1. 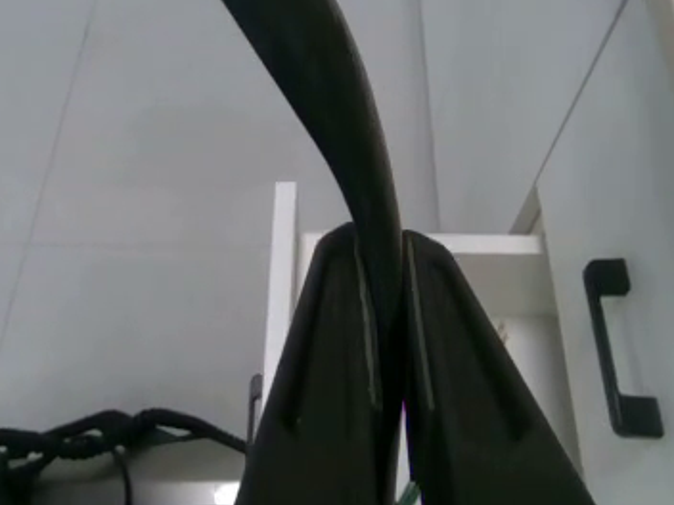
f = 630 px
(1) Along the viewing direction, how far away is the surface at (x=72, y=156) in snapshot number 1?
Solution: about 1.38 meters
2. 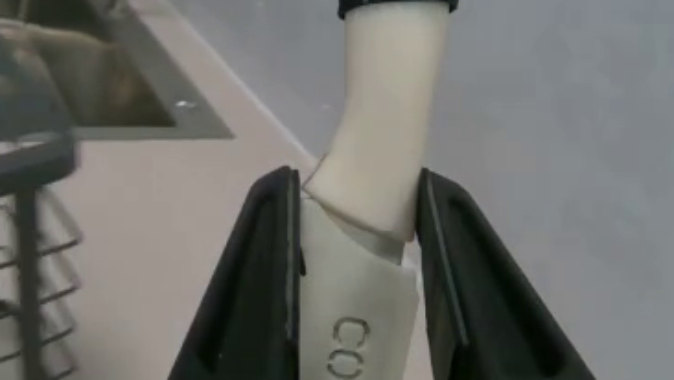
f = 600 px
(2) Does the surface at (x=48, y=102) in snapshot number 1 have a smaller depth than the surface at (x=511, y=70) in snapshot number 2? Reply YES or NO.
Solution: NO
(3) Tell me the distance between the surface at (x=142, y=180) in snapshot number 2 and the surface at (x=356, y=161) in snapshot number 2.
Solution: about 0.58 meters
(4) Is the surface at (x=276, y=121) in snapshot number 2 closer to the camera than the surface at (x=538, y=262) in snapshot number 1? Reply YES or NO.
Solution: NO
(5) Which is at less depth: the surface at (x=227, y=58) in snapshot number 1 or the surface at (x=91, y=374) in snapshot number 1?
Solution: the surface at (x=91, y=374) in snapshot number 1
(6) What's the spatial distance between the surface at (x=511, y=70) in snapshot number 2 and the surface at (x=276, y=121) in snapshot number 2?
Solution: about 0.34 meters
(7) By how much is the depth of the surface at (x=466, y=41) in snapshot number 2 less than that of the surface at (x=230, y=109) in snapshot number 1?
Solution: 0.83 meters
